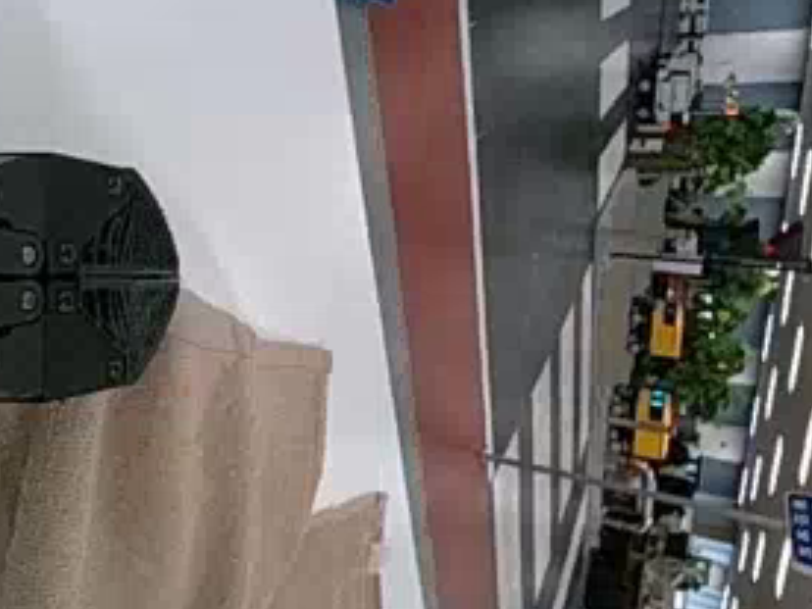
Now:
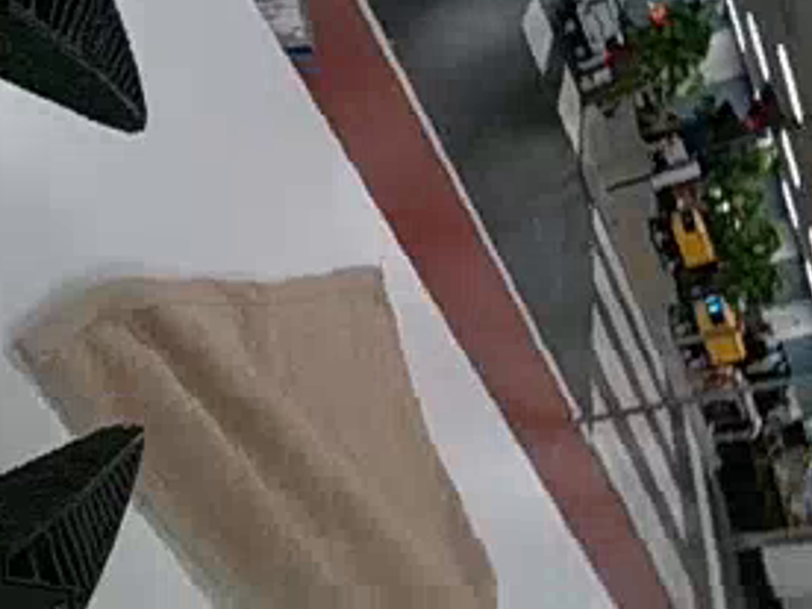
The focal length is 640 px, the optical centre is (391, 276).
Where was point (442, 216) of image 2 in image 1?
[446, 214]
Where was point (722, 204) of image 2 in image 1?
[707, 311]
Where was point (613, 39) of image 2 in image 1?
[679, 115]
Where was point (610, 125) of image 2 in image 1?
[640, 194]
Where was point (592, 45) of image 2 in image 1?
[657, 112]
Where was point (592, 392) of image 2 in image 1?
[513, 436]
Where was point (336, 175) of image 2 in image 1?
[330, 150]
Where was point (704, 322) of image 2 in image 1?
[643, 412]
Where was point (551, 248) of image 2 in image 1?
[534, 286]
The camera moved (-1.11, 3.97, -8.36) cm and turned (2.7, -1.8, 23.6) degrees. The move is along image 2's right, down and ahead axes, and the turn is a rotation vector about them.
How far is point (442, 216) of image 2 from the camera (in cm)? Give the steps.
In image 1: (446, 214)
Lens distortion: small
With the camera's turn undone = (446, 214) rotated by (-2.7, 1.8, -23.6) degrees = (442, 223)
Parallax in y = 223 - 216 = 7 px, too small to triangulate
Depth by eye: about 302.6 cm
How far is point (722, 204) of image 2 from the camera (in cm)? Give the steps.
In image 1: (707, 311)
Lens distortion: small
With the camera's turn undone = (707, 311) rotated by (-2.7, 1.8, -23.6) degrees = (725, 206)
Parallax in x = 725 - 722 = 3 px, too small to triangulate
Depth by eye: about 991.4 cm
